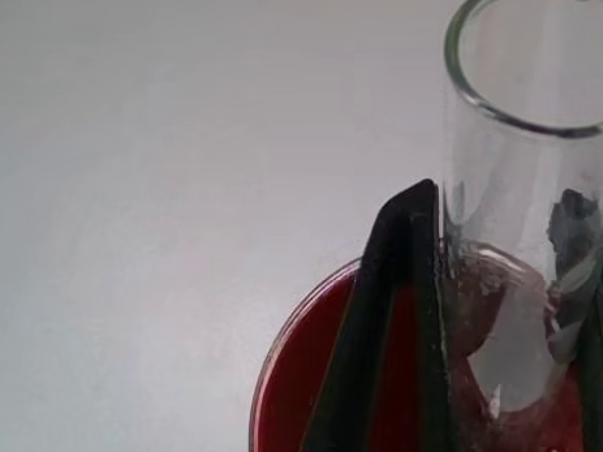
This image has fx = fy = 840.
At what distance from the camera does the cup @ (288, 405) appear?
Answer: 18.9 cm.
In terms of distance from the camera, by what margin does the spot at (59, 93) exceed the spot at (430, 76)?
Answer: 7.3 cm.
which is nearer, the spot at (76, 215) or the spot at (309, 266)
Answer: The spot at (309, 266).
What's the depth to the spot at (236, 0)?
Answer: 33.4 cm.
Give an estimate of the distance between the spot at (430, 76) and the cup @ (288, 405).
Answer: 14.5 cm.
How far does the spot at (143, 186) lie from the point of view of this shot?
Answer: 33.3 cm.
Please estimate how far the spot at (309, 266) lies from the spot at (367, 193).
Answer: 3.2 cm.
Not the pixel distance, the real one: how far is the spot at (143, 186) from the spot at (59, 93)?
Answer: 6.3 cm.
